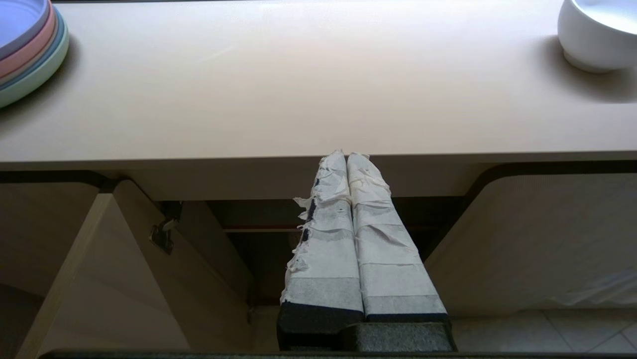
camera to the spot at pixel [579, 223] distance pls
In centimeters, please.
42.5
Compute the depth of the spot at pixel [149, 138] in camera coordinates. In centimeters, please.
30.5
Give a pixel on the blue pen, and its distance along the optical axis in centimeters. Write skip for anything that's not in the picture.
skip
